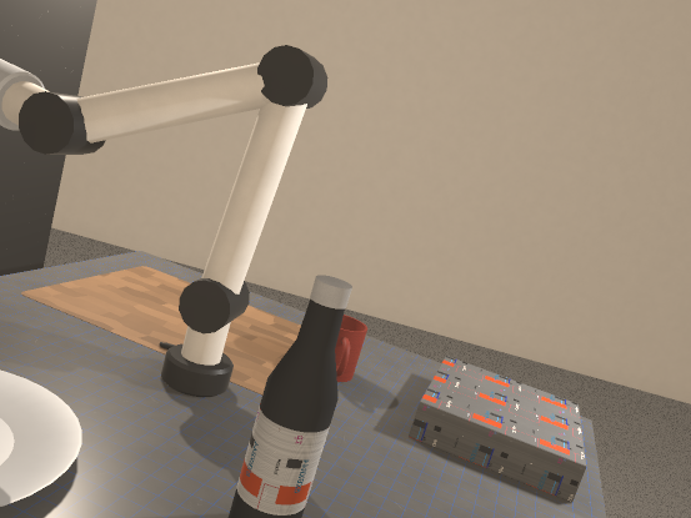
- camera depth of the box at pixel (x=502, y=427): 33 inches.
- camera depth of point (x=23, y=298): 37 inches.
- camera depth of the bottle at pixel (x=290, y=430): 21 inches.
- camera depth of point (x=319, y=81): 29 inches.
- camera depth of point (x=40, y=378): 29 inches.
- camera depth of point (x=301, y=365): 21 inches.
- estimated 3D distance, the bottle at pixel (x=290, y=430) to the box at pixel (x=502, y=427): 16 inches.
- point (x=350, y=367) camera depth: 38 inches.
